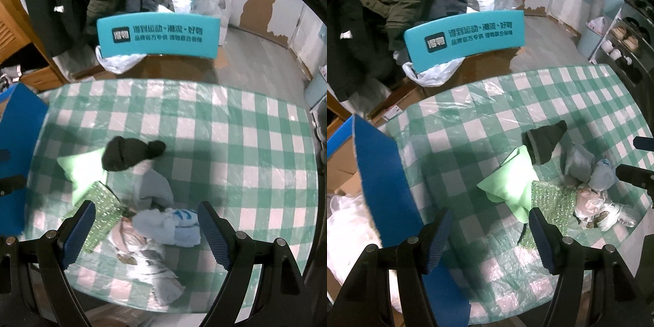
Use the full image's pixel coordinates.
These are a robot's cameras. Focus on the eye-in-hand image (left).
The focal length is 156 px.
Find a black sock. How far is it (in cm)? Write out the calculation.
Pixel: (132, 154)
Edges: (103, 152), (154, 158)
Span in pixels = √((154 − 103)² + (158 − 152)²) = 51 px
True span ≈ 7.6 cm
Depth = focal length × true span ÷ span in pixels = 156 × 7.6 ÷ 51 = 23.2 cm
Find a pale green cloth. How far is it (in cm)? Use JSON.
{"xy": [83, 169], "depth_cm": 24.2}
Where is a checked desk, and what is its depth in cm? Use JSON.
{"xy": [241, 121], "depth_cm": 23.2}
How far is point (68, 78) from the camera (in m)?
0.658
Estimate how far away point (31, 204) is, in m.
0.236
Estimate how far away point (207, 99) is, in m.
0.244
